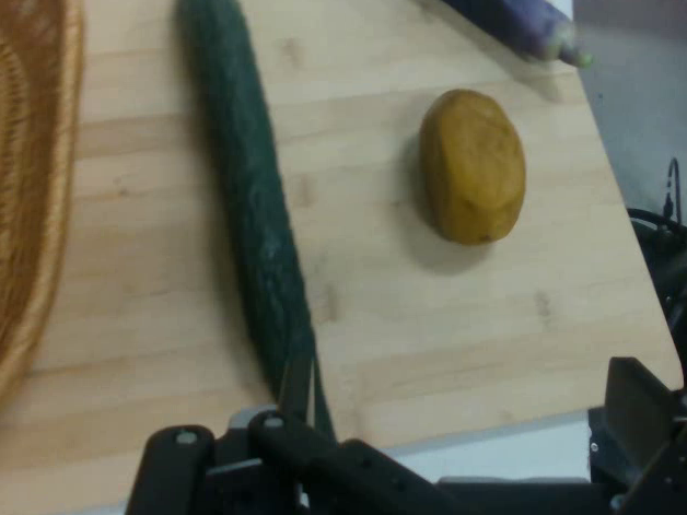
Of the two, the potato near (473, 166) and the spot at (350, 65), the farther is the spot at (350, 65).
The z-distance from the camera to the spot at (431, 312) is 0.393 m.
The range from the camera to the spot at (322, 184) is 0.413 m.
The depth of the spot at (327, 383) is 0.373 m.
